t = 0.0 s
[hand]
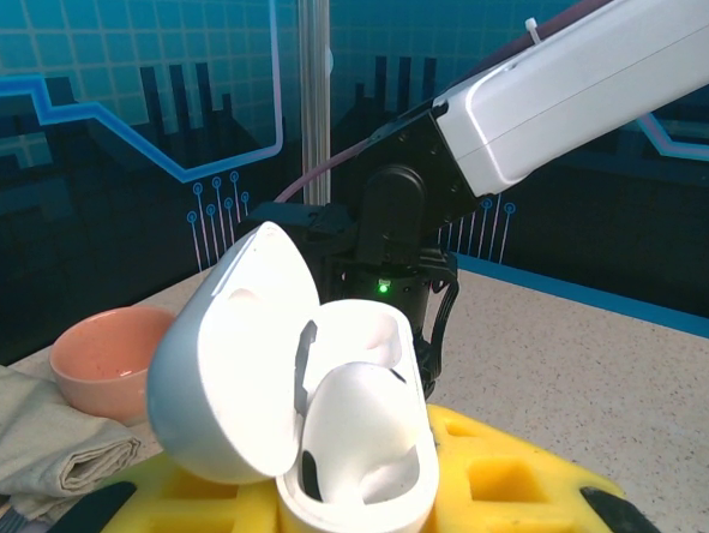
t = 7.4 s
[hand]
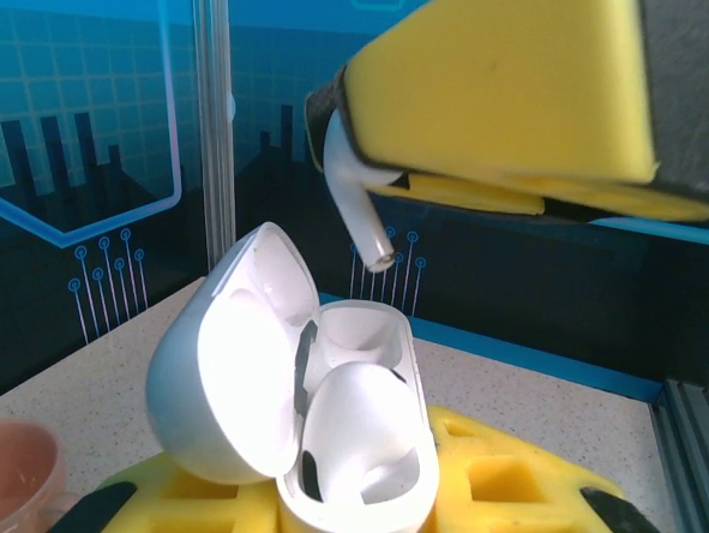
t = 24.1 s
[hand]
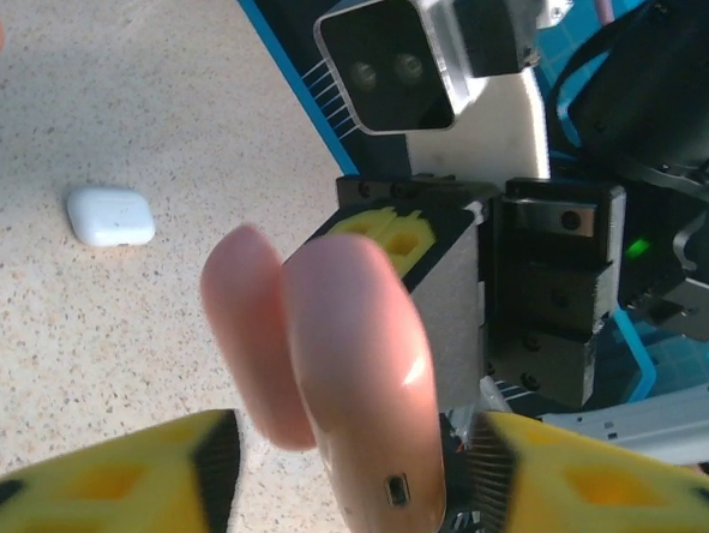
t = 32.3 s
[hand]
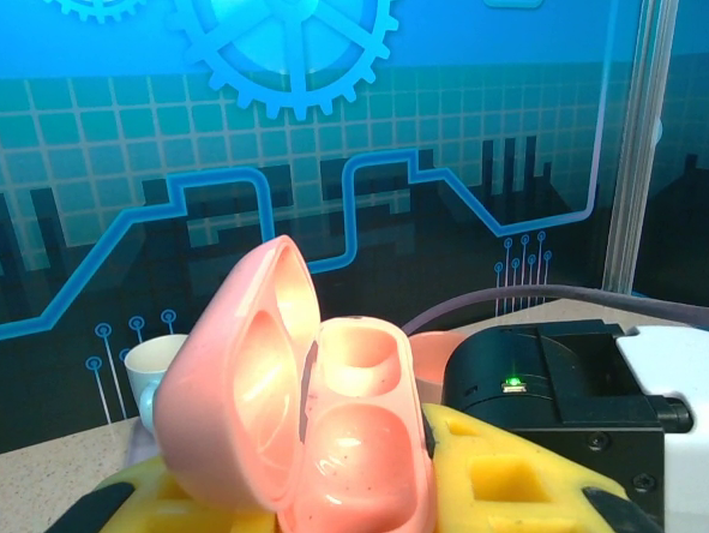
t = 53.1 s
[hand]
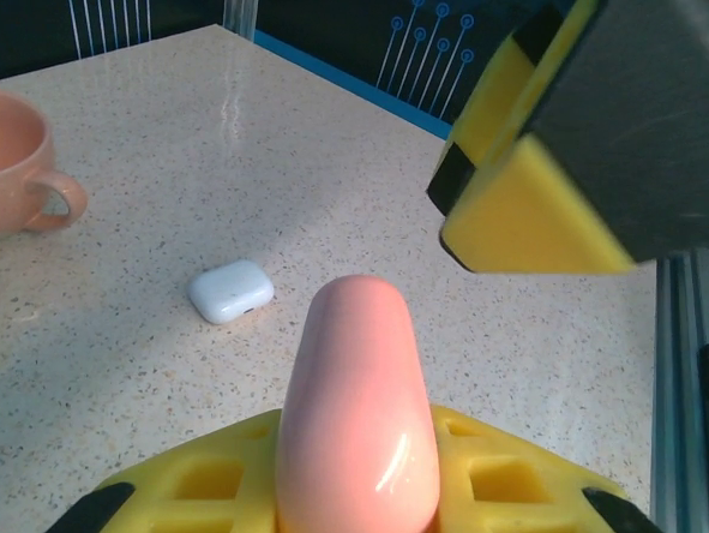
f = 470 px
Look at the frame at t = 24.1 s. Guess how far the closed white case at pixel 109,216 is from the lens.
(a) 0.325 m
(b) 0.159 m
(a) 0.325 m

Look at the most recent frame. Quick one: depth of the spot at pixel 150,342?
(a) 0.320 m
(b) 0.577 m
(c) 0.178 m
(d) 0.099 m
(a) 0.320 m

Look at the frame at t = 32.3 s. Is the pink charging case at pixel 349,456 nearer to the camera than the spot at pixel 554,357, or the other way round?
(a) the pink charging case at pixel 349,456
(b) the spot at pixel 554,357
(a) the pink charging case at pixel 349,456

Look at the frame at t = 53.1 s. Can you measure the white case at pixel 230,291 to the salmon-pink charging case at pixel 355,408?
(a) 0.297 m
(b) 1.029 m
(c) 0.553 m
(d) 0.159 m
(a) 0.297 m

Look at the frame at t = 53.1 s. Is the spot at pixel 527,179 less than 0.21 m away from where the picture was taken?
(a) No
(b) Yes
(b) Yes

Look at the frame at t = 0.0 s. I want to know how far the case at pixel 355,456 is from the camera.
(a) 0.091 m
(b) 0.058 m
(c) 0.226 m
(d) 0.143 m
(b) 0.058 m

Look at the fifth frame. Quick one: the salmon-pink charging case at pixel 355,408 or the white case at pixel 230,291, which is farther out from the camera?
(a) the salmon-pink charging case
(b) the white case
(b) the white case

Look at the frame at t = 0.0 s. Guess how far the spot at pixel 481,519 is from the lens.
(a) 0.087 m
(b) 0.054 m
(b) 0.054 m

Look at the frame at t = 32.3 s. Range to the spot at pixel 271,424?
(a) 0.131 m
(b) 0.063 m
(b) 0.063 m

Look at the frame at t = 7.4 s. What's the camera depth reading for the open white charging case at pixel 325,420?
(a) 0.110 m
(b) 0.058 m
(b) 0.058 m

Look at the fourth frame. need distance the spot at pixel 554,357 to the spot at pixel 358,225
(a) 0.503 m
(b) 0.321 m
(a) 0.503 m

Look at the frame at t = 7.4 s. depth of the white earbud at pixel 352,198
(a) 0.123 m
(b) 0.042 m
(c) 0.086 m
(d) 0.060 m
(c) 0.086 m

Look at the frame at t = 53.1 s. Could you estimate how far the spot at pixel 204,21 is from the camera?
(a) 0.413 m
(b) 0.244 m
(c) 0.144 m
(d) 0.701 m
(d) 0.701 m

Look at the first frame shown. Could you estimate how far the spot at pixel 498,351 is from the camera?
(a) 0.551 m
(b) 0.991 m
(a) 0.551 m

